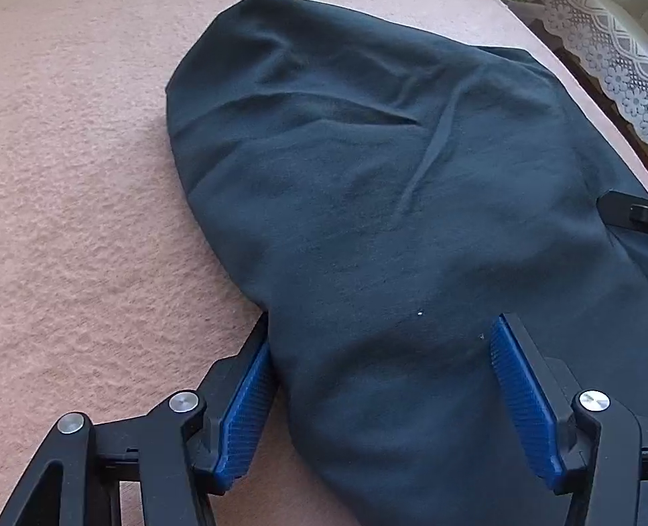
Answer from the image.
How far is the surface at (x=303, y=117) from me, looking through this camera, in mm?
Looks like 123 millimeters.

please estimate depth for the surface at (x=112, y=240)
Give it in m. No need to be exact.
It's about 0.12 meters away.

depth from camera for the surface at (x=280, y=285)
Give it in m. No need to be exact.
The depth is 0.11 meters.

